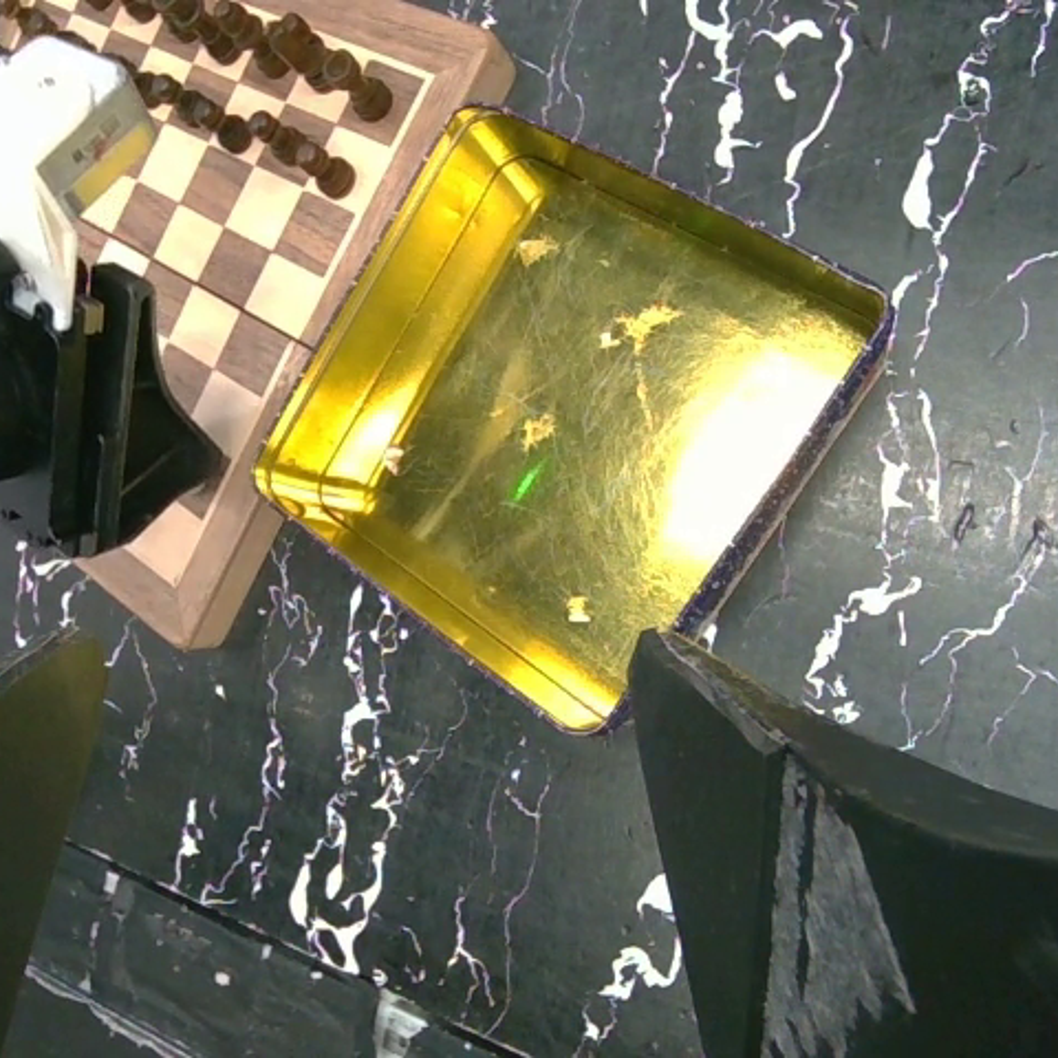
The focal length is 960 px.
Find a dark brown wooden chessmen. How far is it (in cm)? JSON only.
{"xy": [371, 98], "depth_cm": 38.7}
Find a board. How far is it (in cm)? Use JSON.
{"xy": [247, 247], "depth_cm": 41.8}
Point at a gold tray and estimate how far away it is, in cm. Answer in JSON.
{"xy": [598, 362], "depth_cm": 36.6}
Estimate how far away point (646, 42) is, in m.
0.371
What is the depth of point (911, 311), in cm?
32.3
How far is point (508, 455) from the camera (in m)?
0.380
